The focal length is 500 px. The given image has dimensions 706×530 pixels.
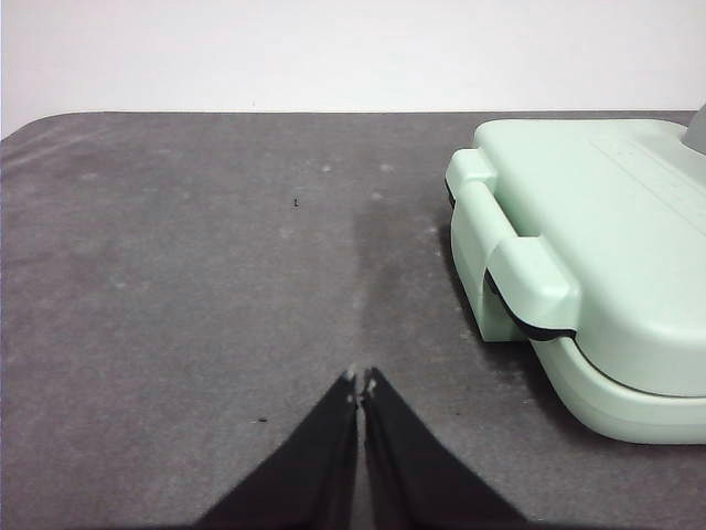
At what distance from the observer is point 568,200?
27.5 cm

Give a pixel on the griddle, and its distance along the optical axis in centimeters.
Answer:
(596, 244), 23.8 centimeters

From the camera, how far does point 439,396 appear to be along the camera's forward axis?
0.916 ft

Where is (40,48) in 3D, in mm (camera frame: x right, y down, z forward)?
(-413, -280, 645)

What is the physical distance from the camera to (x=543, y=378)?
0.29 m

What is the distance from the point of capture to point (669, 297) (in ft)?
0.68

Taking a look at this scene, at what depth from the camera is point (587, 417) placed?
235mm

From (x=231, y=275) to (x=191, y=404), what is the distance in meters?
0.12

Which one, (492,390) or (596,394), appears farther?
(492,390)

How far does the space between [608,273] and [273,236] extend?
275mm

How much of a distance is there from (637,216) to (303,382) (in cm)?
19.9

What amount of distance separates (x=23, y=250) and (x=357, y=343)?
0.29 meters

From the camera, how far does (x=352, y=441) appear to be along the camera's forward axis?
0.10 metres

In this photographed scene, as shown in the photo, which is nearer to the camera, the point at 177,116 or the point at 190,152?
the point at 190,152

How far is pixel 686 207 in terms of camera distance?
0.26 metres

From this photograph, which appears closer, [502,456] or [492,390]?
[502,456]

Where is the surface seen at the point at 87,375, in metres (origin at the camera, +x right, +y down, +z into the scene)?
(-0.158, 0.064, 0.291)

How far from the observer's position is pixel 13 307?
0.34 m
